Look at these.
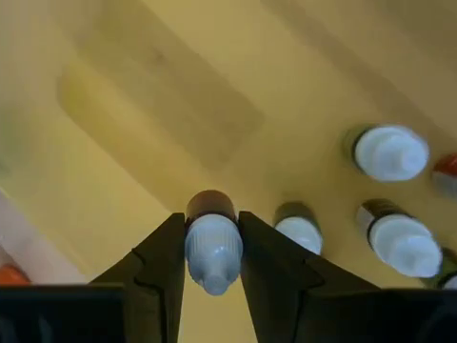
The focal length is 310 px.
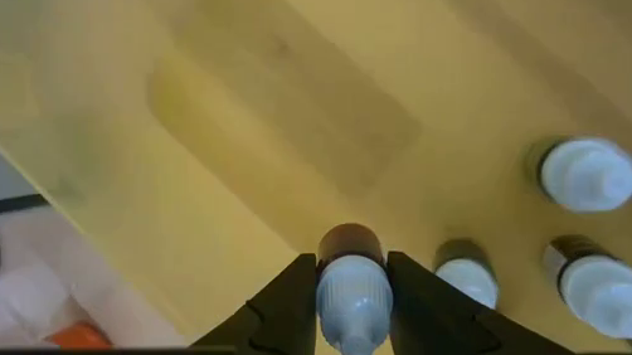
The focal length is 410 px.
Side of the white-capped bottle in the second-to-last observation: right.
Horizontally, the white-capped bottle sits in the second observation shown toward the right.
